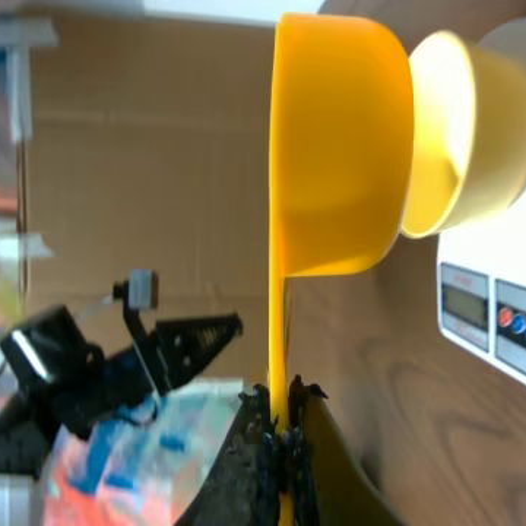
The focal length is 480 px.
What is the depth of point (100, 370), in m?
0.483
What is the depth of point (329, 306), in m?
0.785
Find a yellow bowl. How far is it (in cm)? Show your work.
Pixel: (475, 94)
Edges: (469, 219), (478, 47)
Size in pixels = sqrt((478 - 469)**2 + (219 - 47)**2) = 172 px
Real size ~ 8.8 cm
Depth = focal length * real size / size in pixels = 480 * 8.8 / 172 = 24.6 cm
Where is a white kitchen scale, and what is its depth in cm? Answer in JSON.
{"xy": [525, 263], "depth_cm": 27.9}
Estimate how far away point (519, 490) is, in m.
0.312
